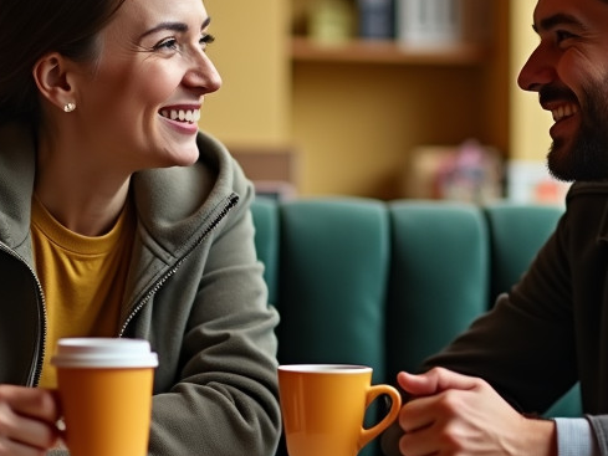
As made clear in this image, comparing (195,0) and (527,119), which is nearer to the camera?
(195,0)

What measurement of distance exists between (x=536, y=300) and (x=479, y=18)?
12.6 feet

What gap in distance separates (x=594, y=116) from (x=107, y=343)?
0.72 m

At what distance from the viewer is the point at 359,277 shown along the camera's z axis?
1.96m

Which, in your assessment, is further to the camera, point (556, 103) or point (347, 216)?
point (347, 216)

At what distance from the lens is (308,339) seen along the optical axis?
1.95m

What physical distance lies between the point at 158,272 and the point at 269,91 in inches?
144

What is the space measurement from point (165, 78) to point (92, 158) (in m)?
0.13

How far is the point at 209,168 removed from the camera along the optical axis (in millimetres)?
1764

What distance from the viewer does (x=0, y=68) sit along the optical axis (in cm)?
171

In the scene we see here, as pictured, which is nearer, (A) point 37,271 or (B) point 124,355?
(B) point 124,355

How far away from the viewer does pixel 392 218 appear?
6.60ft

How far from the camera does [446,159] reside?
17.1ft

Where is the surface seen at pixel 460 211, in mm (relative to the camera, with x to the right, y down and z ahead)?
(228, -24, 2037)

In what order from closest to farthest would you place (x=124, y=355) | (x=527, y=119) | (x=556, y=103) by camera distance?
(x=124, y=355)
(x=556, y=103)
(x=527, y=119)

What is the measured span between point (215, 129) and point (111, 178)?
3517 mm

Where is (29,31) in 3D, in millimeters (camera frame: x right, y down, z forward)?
(-332, -237, 1691)

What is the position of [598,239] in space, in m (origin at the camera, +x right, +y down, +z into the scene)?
(0.34, 0.01, 1.62)

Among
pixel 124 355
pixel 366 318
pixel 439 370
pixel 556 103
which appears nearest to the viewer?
pixel 124 355

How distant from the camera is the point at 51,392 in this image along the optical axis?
3.67 feet

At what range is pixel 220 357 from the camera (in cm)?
155

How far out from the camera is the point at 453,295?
197 cm

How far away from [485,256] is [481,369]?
33cm
